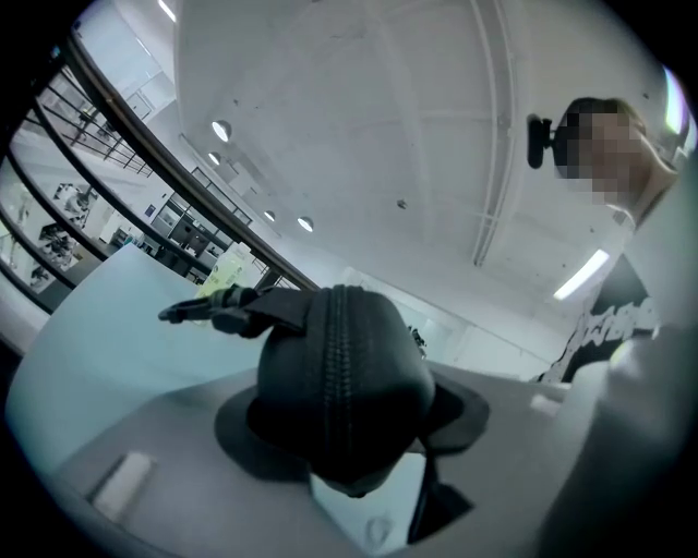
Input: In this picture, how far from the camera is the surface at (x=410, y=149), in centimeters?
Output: Approx. 224.5 centimeters
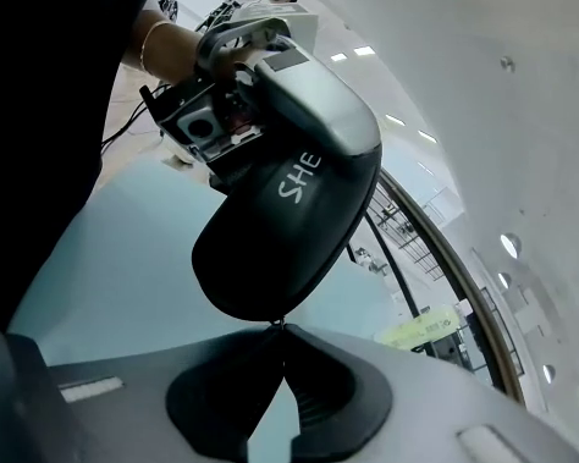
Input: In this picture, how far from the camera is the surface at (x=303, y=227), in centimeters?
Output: Approx. 9.5 centimeters
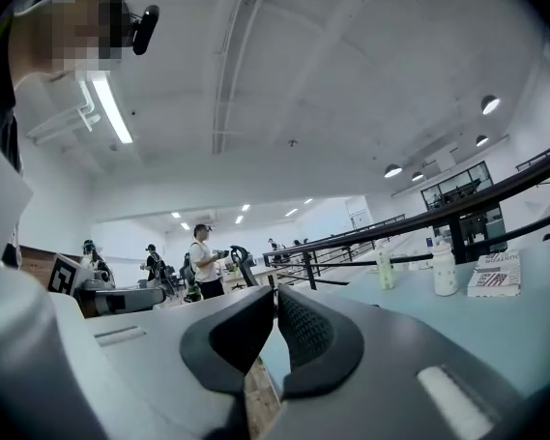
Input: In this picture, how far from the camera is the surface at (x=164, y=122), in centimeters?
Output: Approx. 196.8 centimeters
